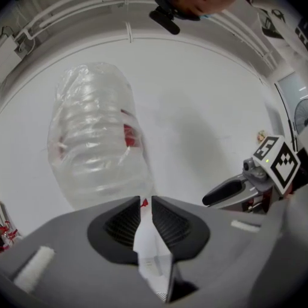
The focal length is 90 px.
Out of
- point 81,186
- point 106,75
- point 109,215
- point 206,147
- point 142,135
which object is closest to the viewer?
point 109,215

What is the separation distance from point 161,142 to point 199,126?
9.86 inches

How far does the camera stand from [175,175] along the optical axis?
440mm

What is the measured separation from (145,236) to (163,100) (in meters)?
0.646

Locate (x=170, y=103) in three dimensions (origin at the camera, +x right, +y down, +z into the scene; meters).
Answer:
(0.091, -0.280, 0.459)

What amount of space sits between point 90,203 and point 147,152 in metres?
0.311

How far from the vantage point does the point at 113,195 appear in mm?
181

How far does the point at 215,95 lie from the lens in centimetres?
52.1

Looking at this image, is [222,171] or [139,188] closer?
[139,188]

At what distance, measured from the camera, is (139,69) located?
448 mm

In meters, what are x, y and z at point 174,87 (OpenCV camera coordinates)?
(0.128, -0.407, 0.472)

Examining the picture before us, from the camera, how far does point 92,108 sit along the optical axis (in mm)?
156

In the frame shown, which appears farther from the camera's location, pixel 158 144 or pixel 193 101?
pixel 193 101

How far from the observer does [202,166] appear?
18.36 inches

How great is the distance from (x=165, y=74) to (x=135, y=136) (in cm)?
54.1

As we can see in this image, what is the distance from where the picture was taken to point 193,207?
0.073m

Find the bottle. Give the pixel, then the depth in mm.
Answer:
(95,139), 161 mm

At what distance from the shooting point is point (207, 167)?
0.471 meters
